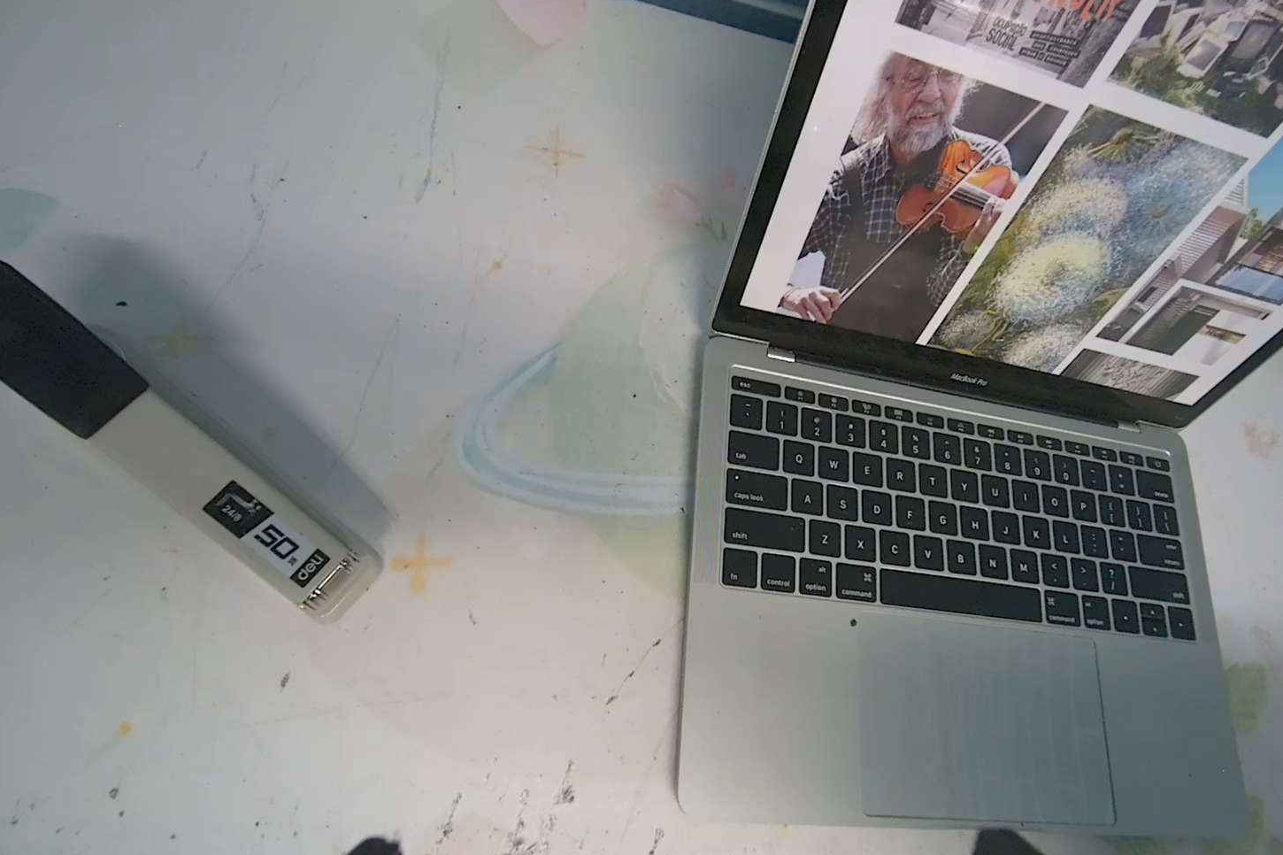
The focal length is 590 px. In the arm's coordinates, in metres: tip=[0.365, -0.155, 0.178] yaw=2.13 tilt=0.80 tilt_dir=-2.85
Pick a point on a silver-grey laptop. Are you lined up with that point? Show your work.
Silver-grey laptop: at (1105, 149)
Spot straight below the gripper: (584, 753)
Error right in the image ≈ 0.180 m
Error up in the image ≈ 0.214 m
Image right, in the arm's axes = (cos(yaw), sin(yaw)) = (cos(2.13), sin(2.13)) = (-0.531, 0.848)
Image up, in the arm's axes = (-sin(yaw), cos(yaw)) = (-0.848, -0.531)
Move = error right × image right + error up × image up = 0.180 × (-0.531, 0.848) + 0.214 × (-0.848, -0.531) = (-0.277, 0.039) m
New position = tip + move = (0.365, -0.155) + (-0.277, 0.039) = (0.088, -0.116) m
Length of the move = √((-0.277)² + 0.039²) = 0.280 m
Lined up (within 0.02 m)? 0.280 ≥ 0.02, so no
